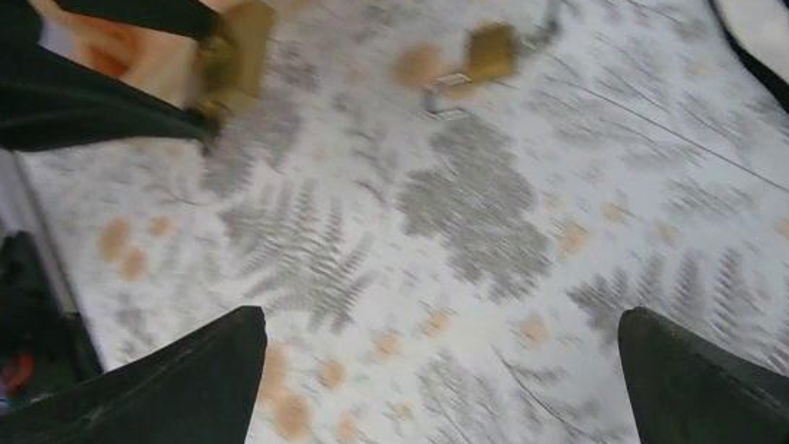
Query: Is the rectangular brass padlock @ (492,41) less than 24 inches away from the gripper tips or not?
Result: Yes
